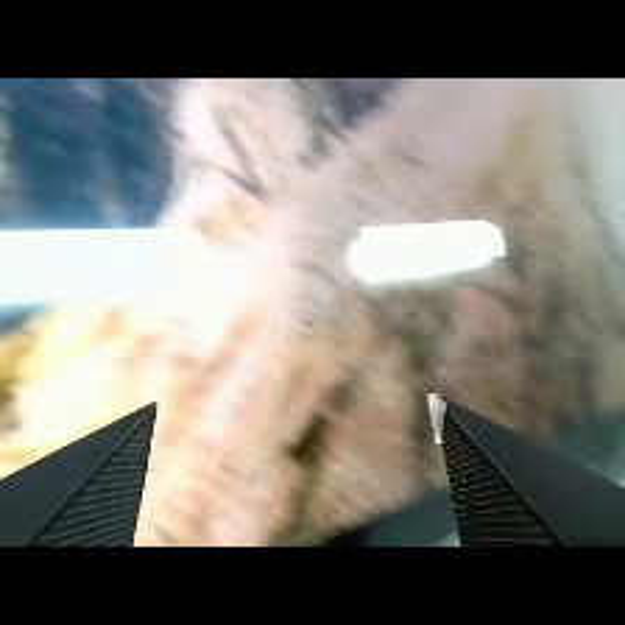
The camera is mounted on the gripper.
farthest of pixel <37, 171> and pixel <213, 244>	Pixel <213, 244>
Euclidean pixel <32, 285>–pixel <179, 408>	11 cm
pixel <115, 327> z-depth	37 cm
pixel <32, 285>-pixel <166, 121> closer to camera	Pixel <32, 285>
